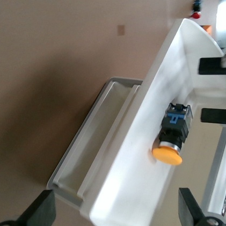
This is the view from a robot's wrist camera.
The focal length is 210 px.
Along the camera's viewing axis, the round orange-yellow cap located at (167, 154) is 27 cm out.
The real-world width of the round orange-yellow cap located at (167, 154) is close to 4 cm.
